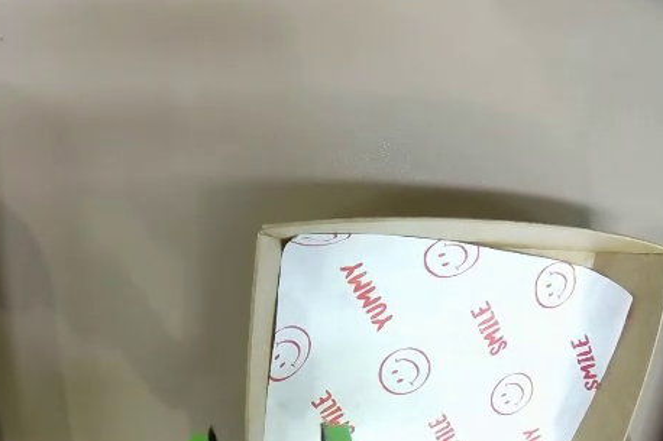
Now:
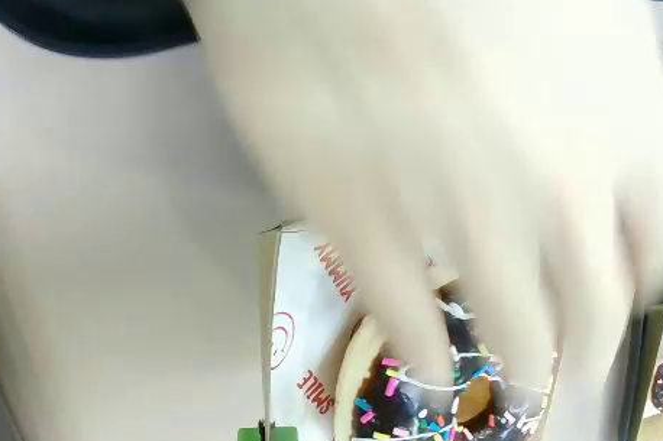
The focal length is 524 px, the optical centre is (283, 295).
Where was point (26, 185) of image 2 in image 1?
[162, 170]
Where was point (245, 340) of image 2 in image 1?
out of view
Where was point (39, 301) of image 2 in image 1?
[126, 403]
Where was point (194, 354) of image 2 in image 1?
out of view
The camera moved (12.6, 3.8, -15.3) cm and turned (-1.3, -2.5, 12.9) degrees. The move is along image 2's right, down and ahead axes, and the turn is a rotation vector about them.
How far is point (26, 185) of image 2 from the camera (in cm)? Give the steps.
In image 1: (162, 170)
Lens distortion: too large to triangulate
Depth ≈ 29.8 cm
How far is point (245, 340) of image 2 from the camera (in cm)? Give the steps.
In image 1: out of view, so can't triangulate
Depth ≈ 34.9 cm
